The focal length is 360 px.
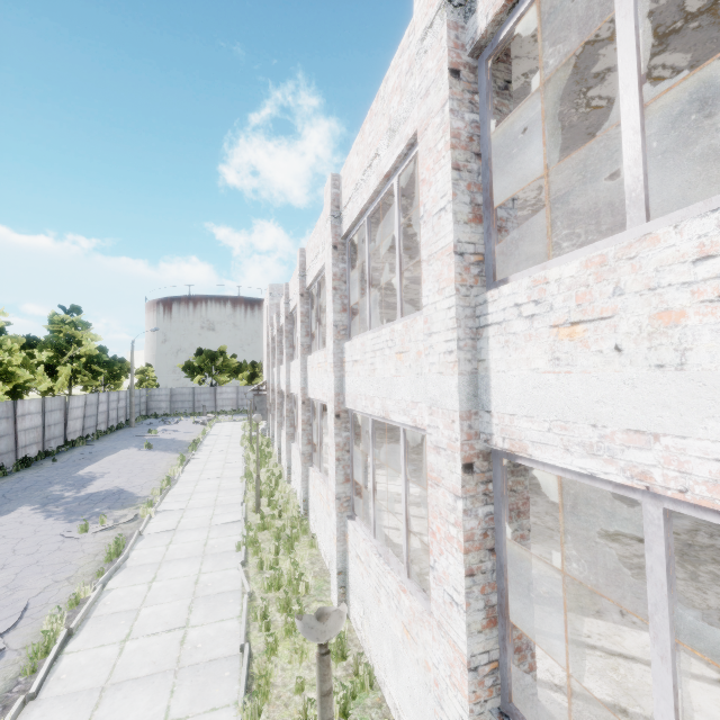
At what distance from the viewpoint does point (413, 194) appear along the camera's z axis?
6.35 metres

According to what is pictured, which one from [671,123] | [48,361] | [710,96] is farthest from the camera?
[48,361]

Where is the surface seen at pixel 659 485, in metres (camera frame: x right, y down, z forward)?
(1.48, 0.62, 1.77)

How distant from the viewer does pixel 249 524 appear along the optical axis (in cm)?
1166

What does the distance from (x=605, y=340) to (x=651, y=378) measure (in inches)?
12.4

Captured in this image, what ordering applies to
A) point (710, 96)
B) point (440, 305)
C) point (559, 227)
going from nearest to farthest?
point (440, 305)
point (710, 96)
point (559, 227)

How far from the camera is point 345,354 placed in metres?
7.21

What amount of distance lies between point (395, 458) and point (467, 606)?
41.3 feet

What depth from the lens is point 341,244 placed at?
7559mm

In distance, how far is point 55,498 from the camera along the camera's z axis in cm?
1464

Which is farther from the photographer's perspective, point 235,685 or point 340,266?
point 340,266

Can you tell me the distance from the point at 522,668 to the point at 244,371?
60.4m

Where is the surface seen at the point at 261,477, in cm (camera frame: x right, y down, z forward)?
(-470, 562, 1720)

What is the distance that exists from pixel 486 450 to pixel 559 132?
4.45 m

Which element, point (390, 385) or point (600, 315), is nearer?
point (600, 315)

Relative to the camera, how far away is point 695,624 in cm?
496

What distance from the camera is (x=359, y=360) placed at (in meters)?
6.37

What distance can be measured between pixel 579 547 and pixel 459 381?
654cm

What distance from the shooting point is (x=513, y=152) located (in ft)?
11.1

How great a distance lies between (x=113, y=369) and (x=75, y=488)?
111ft

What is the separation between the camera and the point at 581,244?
9.02 m

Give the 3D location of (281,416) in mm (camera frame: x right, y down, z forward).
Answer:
(-4381, 3183, 20172)

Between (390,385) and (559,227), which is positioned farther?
(559,227)
